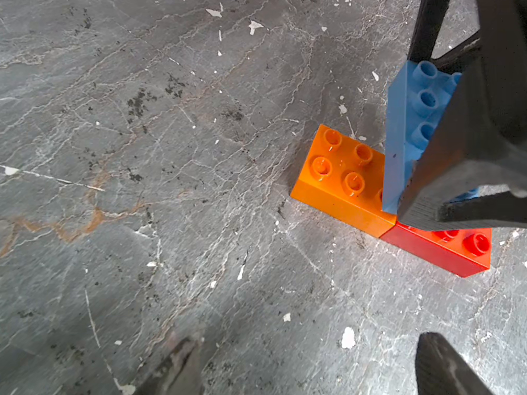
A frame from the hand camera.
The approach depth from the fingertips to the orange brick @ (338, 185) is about 7.6 centimetres.
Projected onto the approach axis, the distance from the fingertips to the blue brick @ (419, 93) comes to 8.3 centimetres.
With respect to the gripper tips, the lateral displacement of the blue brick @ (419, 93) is 4.5 centimetres right.
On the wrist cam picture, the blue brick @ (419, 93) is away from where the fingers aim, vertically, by 4.5 centimetres up.
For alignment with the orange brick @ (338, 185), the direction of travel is right.
